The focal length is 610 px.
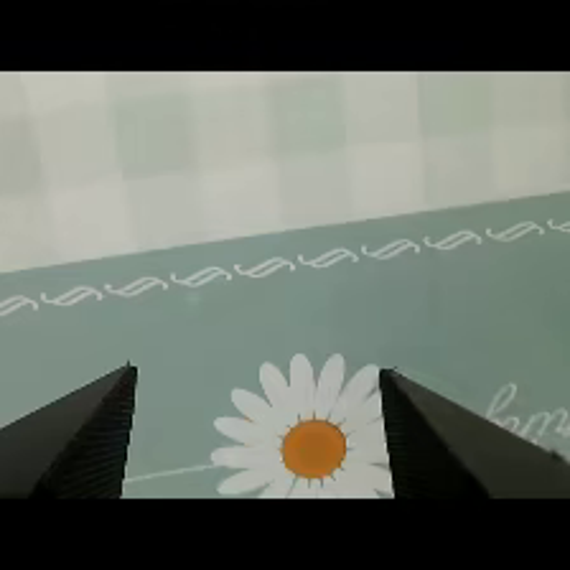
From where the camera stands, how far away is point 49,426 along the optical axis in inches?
3.52

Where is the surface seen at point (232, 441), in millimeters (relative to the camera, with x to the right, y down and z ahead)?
(-19, 85, 353)

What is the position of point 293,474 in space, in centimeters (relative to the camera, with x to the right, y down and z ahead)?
(1.7, 10.6, 36.0)

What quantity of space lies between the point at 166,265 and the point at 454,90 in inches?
7.04

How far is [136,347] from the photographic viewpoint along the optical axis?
1.110 ft

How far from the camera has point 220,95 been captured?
314 mm

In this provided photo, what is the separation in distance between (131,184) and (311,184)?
96mm

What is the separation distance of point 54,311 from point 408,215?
20.0cm

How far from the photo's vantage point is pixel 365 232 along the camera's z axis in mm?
335

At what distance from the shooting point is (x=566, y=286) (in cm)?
35.0

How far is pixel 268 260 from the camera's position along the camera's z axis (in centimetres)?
33.5

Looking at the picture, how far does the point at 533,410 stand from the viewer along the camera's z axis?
365 mm

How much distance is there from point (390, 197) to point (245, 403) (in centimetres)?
14.1

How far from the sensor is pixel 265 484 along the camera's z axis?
0.360 meters

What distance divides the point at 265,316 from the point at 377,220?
0.267 feet

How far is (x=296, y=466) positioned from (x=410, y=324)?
0.351ft

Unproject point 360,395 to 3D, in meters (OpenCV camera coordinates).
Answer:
(0.055, 0.059, 0.354)

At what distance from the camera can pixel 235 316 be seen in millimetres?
340
